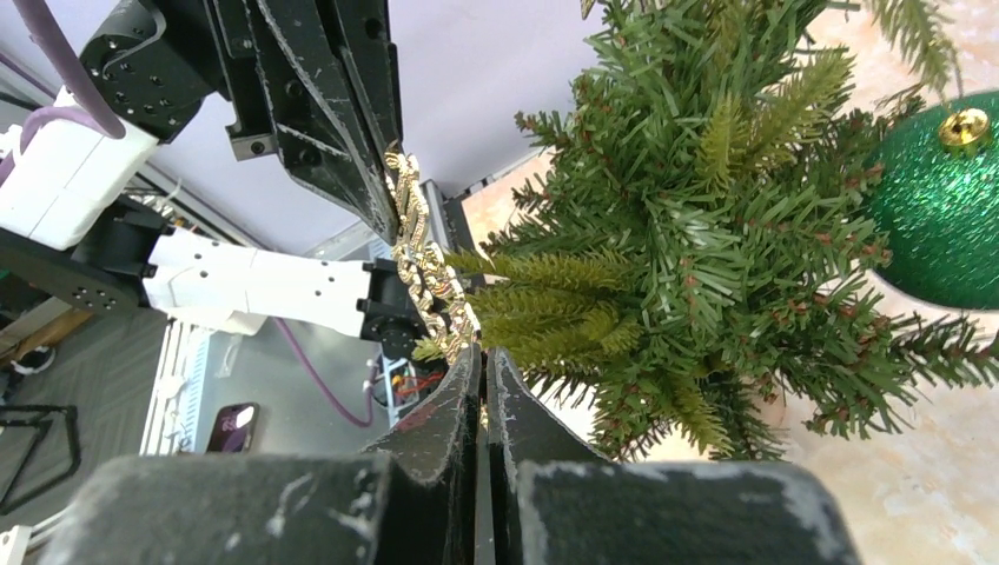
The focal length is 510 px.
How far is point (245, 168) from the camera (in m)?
0.721
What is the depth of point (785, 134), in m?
0.173
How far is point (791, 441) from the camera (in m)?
0.412
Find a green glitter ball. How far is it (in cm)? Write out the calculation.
Location: (934, 200)
Edge pixels: (933, 107), (933, 303)
Span in pixels = 303 - 107 = 196 px
Physical span: about 6.4 cm
Depth = focal length * physical span / span in pixels = 510 * 6.4 / 196 = 16.7 cm
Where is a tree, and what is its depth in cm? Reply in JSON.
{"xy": [677, 303], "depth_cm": 19.8}
